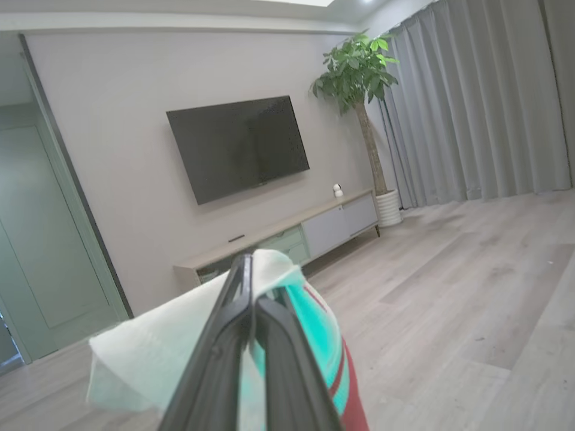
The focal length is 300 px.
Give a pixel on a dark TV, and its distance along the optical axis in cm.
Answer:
(238, 146), 253.8 cm

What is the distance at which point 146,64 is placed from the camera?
218.2cm

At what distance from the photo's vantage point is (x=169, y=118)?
7.138 ft

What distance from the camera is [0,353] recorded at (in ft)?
7.26

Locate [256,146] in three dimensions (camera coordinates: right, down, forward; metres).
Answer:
(-0.279, -0.605, 2.655)

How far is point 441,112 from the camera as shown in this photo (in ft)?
11.44

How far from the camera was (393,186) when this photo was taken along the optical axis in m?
3.94

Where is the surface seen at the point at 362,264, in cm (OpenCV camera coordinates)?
(61.8, 41.0, 252.8)

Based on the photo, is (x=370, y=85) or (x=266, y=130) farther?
(x=370, y=85)

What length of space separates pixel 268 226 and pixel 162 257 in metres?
0.98

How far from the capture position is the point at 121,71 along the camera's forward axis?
205.9 cm

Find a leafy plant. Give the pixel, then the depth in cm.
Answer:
(355, 66), 309.3 cm

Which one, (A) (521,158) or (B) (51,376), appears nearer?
(B) (51,376)

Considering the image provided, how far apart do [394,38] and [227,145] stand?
245.1 cm

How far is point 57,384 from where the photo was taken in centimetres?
177.6

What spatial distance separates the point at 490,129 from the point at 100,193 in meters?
3.59

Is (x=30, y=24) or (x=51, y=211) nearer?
(x=30, y=24)

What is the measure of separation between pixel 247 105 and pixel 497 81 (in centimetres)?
239.6

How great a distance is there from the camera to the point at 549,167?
2.98 m
